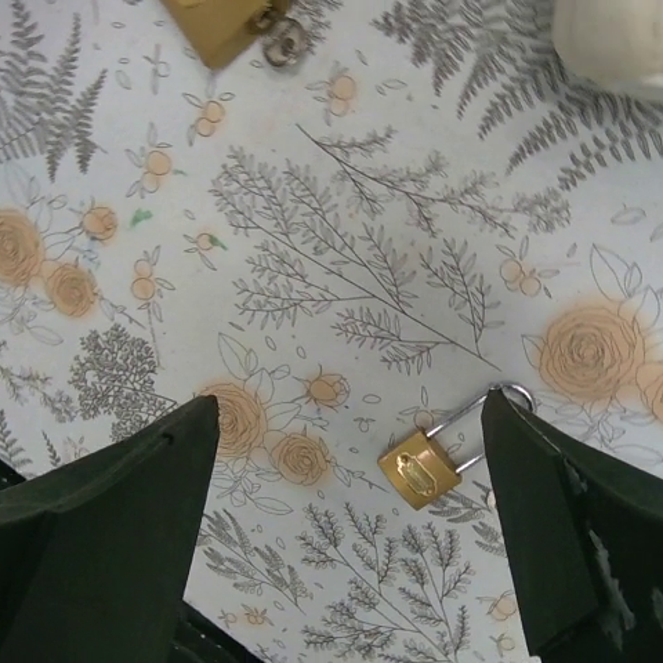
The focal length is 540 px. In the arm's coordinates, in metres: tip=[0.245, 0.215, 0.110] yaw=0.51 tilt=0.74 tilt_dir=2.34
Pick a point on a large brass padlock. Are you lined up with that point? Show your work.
Large brass padlock: at (221, 28)
Where the gripper would land if lowered vertically: (404, 345)
Gap right in the picture ≈ -0.074 m
Gap up in the picture ≈ 0.132 m
Picture right, in the arm's axes = (cos(yaw), sin(yaw)) = (cos(0.51), sin(0.51)) = (0.873, 0.488)
Picture up, in the arm's axes = (-sin(yaw), cos(yaw)) = (-0.488, 0.873)
Move = gap right × picture right + gap up × picture up = -0.074 × (0.873, 0.488) + 0.132 × (-0.488, 0.873) = (-0.129, 0.079) m
Target = tip + move = (0.245, 0.215) + (-0.129, 0.079) = (0.116, 0.294) m
Length of the move = √((-0.129)² + 0.079²) = 0.151 m
Lined up (within 0.02 m)? 0.151 ≥ 0.02, so no
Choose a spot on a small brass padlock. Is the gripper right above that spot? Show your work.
Small brass padlock: at (420, 470)
Where the gripper would land if lowered vertically: (404, 345)
Gap right in the picture ≈ 0.009 m
Gap up in the picture ≈ -0.054 m
Picture right, in the arm's axes = (cos(yaw), sin(yaw)) = (cos(0.51), sin(0.51)) = (0.873, 0.488)
Picture up, in the arm's axes = (-sin(yaw), cos(yaw)) = (-0.488, 0.873)
Move = gap right × picture right + gap up × picture up = 0.009 × (0.873, 0.488) + (-0.054) × (-0.488, 0.873) = (0.034, -0.043) m
Target = tip + move = (0.245, 0.215) + (0.034, -0.043) = (0.279, 0.172) m
Length of the move = √(0.034² + (-0.043)²) = 0.055 m
Lined up (within 0.02 m)? 0.055 ≥ 0.02, so no
